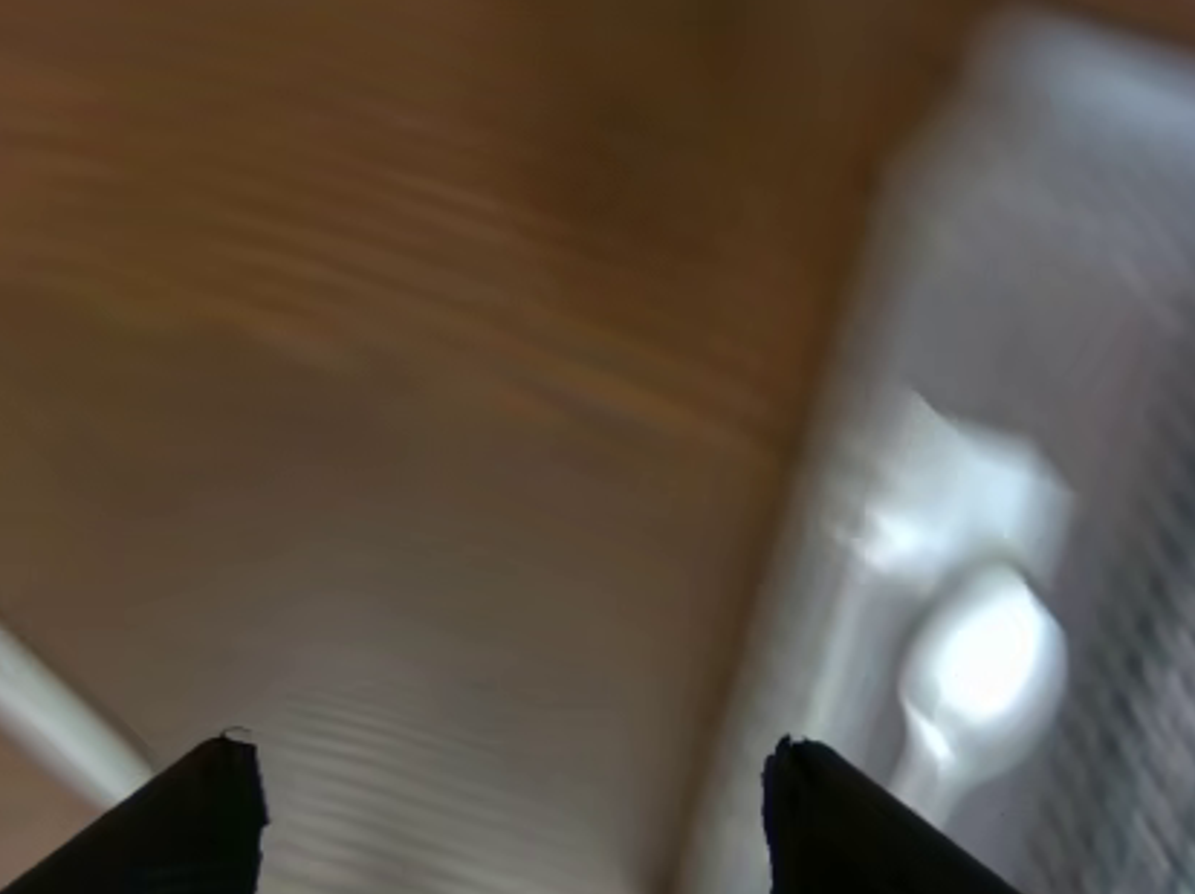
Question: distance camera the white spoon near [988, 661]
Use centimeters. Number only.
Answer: 32.9

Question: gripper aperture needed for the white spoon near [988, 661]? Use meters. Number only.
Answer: 0.074

